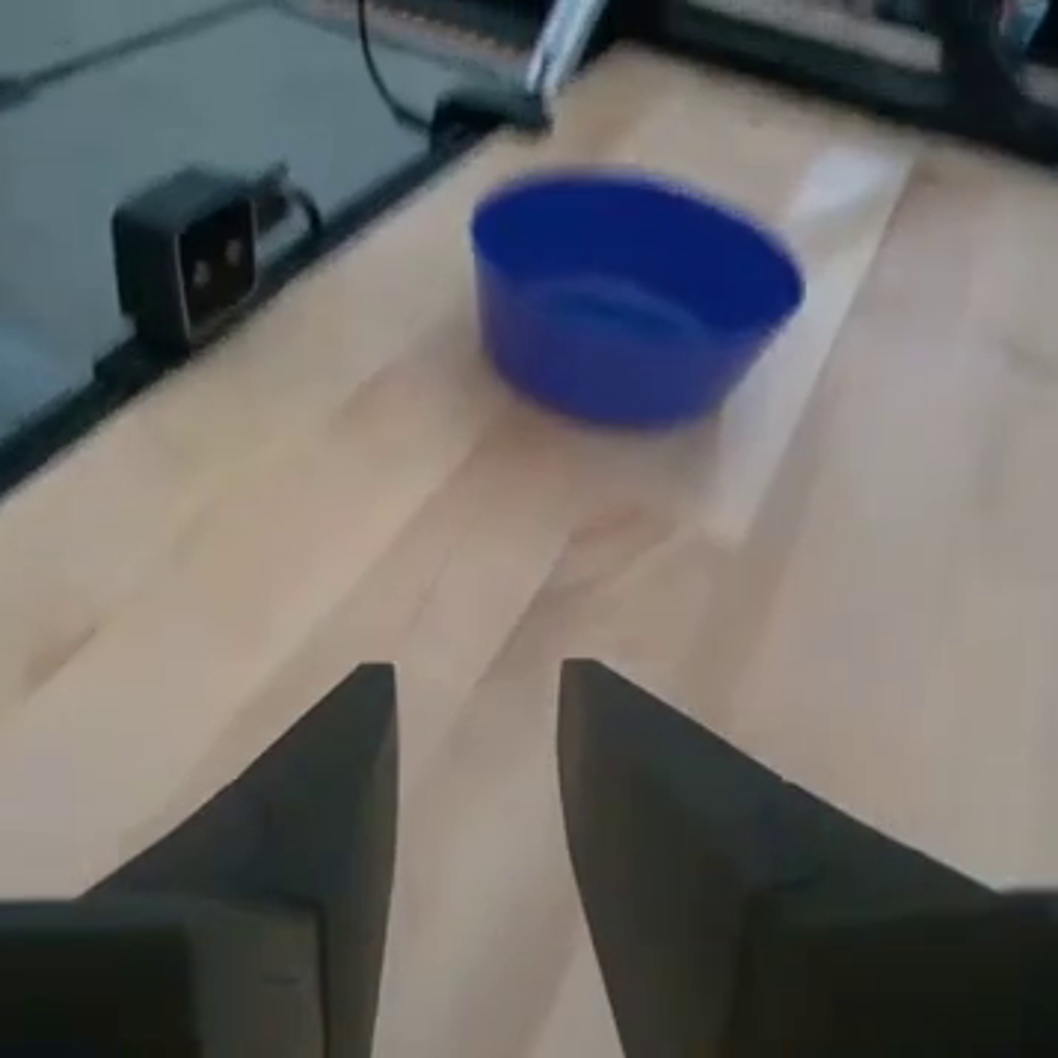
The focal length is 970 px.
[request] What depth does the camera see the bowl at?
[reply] 39.3 cm
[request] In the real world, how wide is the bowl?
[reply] 11.2 cm
